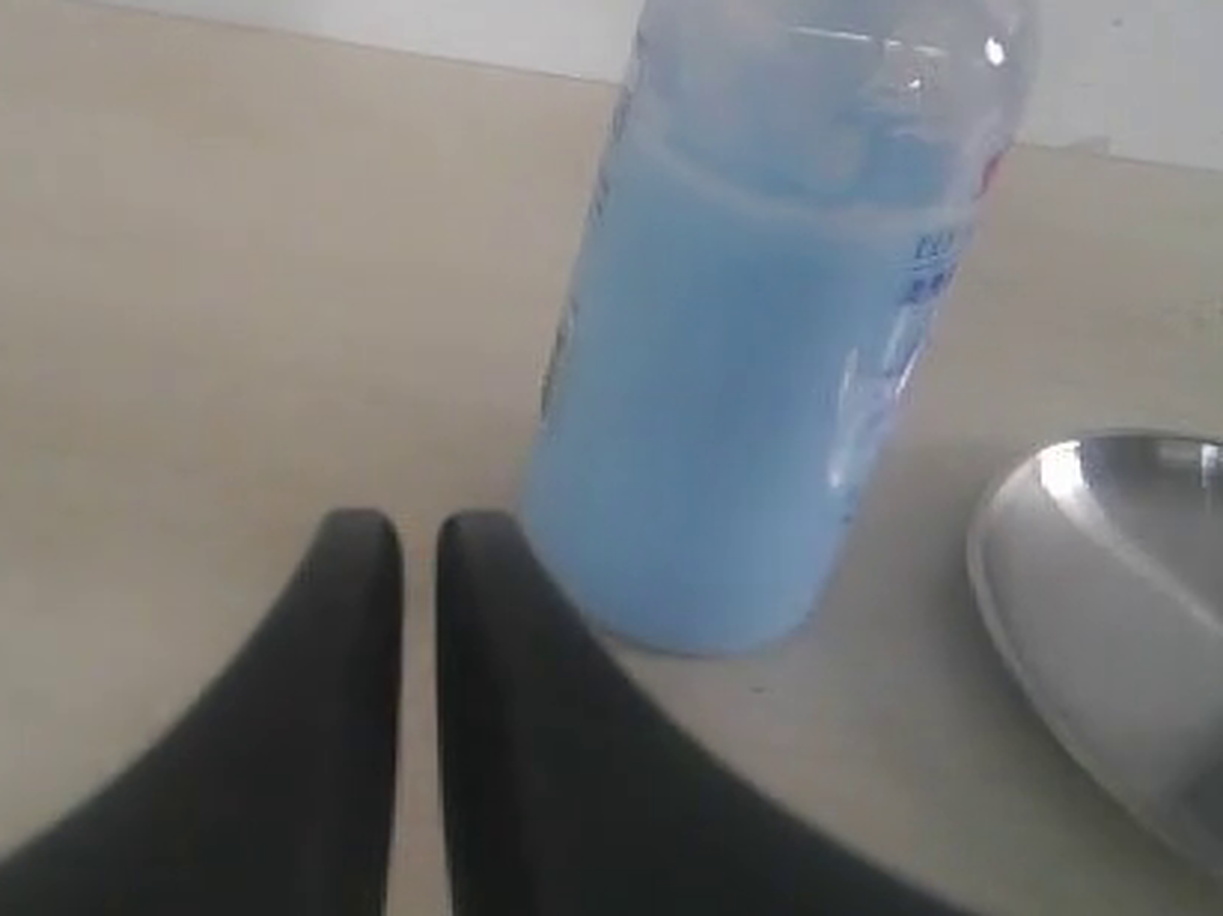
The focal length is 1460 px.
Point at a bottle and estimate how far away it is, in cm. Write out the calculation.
Position in the image: (831, 69)
Edge pixels: (628, 75), (984, 194)
Apparent size = sqrt((984 - 628)**2 + (194 - 75)**2) = 375 px
Physical size ~ 7.8 cm
Distance = focal length * physical size / apparent size = 1460 * 7.8 / 375 = 30.4 cm
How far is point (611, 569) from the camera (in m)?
0.364
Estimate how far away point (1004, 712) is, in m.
0.373
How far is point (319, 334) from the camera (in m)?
0.471
